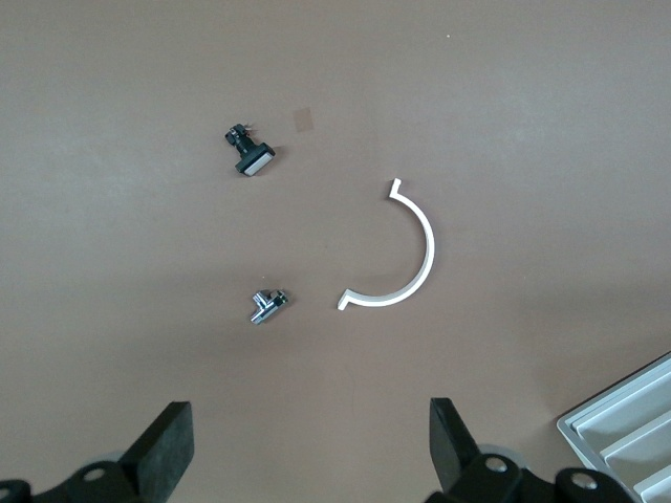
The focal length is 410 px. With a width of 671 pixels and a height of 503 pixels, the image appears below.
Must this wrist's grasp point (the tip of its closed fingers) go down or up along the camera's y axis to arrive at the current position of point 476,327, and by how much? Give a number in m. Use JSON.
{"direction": "down", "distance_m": 0.039}

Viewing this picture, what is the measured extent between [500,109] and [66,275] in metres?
0.655

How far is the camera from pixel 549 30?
513 mm

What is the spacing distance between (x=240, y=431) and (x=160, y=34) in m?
0.577

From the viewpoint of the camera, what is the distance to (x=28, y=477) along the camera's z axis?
2.123 feet

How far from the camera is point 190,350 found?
1.978 ft

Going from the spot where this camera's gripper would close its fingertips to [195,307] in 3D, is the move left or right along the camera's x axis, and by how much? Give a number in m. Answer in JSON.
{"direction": "left", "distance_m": 0.199}

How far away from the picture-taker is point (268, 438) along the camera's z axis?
62.0 cm

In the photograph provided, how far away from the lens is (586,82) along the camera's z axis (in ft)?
1.705

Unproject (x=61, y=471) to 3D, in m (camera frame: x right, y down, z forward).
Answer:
(-0.442, 0.343, 0.643)

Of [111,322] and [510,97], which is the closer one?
[510,97]

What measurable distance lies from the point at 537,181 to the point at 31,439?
33.49 inches

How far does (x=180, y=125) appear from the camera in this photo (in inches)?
21.76

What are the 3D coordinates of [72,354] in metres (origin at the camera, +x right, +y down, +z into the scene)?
(-0.404, 0.150, 0.612)

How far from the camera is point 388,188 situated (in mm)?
553

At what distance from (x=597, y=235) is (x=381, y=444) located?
16.97 inches

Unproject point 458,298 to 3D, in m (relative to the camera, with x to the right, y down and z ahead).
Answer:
(0.169, 0.059, 0.572)

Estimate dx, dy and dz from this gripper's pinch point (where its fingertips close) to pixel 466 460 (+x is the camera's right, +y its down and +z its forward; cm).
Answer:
(4.6, -0.5, -5.2)

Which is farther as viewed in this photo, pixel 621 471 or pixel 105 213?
pixel 105 213

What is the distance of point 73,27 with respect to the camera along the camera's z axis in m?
0.539

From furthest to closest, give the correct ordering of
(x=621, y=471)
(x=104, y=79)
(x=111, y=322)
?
(x=111, y=322), (x=104, y=79), (x=621, y=471)

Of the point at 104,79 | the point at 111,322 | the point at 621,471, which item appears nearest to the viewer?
the point at 621,471

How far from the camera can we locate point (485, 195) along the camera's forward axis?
54.8 cm

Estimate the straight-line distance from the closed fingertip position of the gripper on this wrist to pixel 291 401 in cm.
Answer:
47.5

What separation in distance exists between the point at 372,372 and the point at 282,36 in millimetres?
480

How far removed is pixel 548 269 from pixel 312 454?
0.441 meters

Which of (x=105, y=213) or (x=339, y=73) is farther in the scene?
(x=105, y=213)
